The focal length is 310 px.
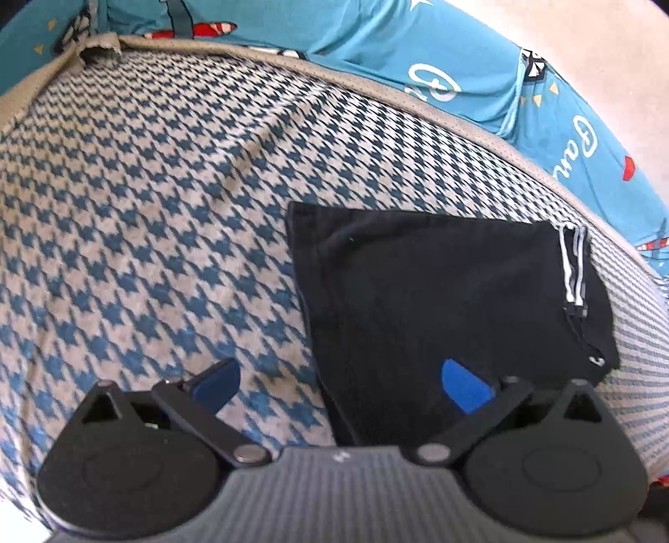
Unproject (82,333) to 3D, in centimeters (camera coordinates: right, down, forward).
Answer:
(-14.6, 2.6, 12.9)

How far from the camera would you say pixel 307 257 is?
195mm

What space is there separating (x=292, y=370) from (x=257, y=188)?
139 mm

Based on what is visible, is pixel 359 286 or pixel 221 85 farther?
pixel 221 85

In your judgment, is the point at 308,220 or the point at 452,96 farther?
the point at 452,96

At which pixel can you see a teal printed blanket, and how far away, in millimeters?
(418, 46), 323 millimeters

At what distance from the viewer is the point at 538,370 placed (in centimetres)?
22.8

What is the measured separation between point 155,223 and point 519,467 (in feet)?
0.729

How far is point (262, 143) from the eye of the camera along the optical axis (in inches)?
9.42

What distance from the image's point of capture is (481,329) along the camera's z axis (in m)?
0.224

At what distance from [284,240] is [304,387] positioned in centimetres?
10.1

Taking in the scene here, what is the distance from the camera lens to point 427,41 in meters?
0.316

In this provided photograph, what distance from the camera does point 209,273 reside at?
0.586ft

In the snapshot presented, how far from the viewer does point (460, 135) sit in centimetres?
38.5

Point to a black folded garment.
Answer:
[439,301]

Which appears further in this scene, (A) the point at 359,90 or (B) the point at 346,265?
(A) the point at 359,90

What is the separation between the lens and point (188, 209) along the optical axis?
193 mm

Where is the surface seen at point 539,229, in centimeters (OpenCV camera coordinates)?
(22.4, -6.5, 29.6)

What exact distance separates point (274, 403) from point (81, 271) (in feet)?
0.475

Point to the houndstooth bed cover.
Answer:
(146, 217)
